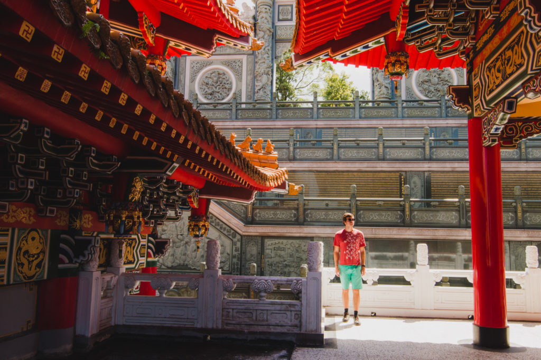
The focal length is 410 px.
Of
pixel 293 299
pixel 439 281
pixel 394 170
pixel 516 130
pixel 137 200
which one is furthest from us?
pixel 394 170

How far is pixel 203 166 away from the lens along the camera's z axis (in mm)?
4480

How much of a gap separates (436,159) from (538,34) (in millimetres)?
11905

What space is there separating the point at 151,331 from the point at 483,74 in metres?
4.89

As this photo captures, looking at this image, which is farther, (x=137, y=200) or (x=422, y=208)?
(x=422, y=208)

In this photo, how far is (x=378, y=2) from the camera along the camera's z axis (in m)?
4.34

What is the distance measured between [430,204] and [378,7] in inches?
460

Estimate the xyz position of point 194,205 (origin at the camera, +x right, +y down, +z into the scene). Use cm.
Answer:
(-129, 42, 687)

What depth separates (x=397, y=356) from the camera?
4.30 m

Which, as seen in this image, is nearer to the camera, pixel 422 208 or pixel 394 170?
pixel 422 208

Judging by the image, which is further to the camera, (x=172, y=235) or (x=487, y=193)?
(x=172, y=235)

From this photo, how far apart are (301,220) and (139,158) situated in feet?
29.4

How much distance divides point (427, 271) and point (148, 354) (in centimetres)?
462

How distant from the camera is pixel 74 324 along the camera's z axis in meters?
4.41

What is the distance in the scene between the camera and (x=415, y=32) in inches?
181

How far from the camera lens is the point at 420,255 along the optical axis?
6.93 meters

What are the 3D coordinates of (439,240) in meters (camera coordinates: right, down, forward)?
(5.04, 1.82, 12.12)

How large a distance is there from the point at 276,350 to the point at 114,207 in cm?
234

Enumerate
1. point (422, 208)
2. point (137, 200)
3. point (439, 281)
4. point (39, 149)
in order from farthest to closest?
point (422, 208) → point (439, 281) → point (137, 200) → point (39, 149)

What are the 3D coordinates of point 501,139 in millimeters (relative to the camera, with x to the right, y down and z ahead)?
(3228, -573, 5684)

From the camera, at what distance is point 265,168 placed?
7562 millimetres

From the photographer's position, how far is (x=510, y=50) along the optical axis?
3738 mm

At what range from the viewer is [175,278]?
5113 millimetres
